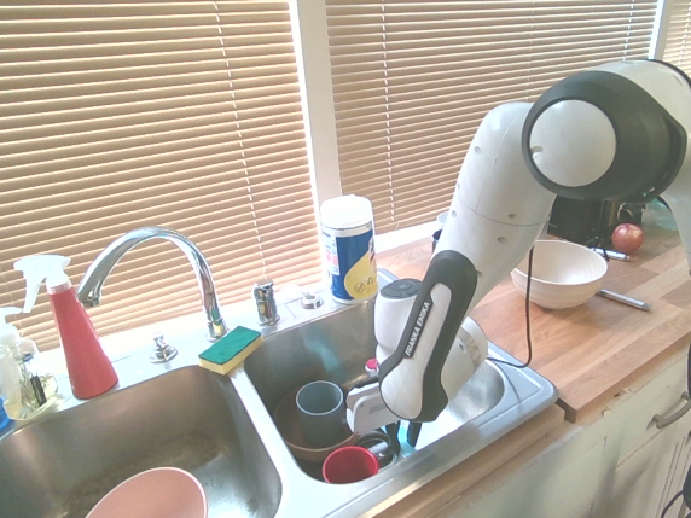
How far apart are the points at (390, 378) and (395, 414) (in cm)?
20.9
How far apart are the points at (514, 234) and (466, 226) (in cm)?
5.2
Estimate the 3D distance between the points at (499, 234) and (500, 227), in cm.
0.9
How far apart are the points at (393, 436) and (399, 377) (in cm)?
27.1
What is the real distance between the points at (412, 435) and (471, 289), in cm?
42.6
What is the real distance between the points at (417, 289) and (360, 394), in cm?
20.3
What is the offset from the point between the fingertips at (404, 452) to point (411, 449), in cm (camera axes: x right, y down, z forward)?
1.2, -0.9, -1.1
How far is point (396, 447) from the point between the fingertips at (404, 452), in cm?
3.9
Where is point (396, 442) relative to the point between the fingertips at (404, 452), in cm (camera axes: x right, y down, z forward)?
-1.5, -3.2, -3.3
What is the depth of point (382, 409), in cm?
78.2
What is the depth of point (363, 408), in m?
0.76
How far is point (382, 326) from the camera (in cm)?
71.7
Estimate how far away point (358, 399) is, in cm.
76.0
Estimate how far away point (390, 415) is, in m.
0.79
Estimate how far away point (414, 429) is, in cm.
84.0
